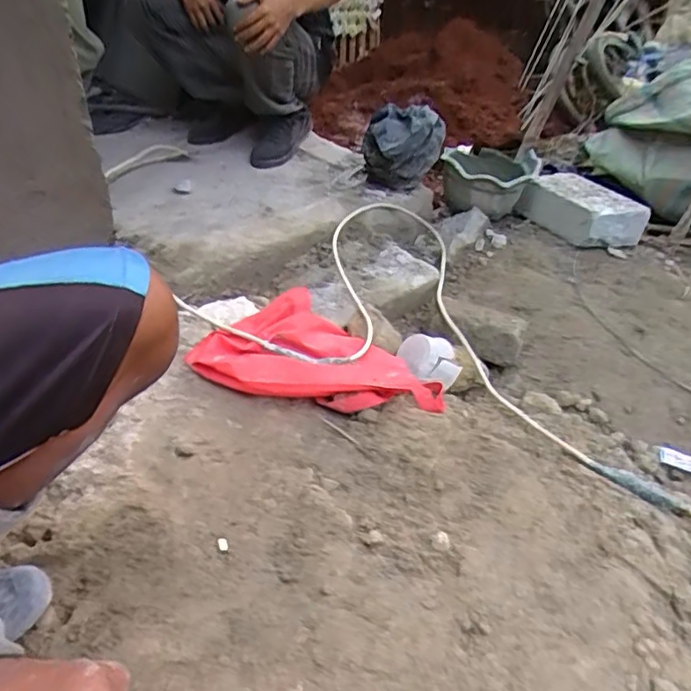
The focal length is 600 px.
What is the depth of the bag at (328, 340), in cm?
103.2
